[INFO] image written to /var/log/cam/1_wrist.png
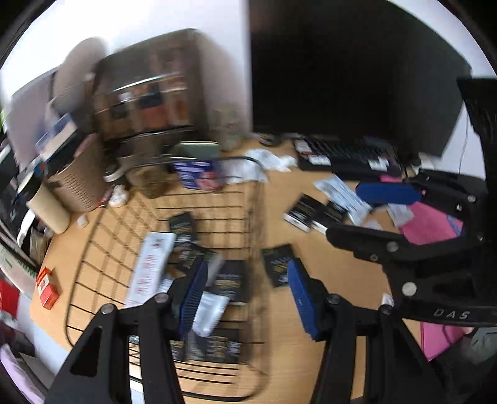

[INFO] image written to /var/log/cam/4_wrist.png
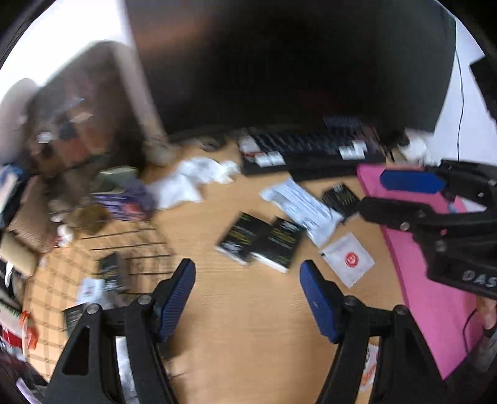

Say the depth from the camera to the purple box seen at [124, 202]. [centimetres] 24.8 cm
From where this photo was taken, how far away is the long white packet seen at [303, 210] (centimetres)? 24.5 cm
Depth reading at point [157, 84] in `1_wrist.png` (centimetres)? 25.6 cm
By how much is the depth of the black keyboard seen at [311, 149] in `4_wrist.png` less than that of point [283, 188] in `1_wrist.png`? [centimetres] 5.3 cm
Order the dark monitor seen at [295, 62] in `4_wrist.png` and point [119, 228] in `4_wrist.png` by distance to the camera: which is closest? the dark monitor seen at [295, 62] in `4_wrist.png`
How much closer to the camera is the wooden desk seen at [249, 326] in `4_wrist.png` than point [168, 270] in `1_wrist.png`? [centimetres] 7.1 cm
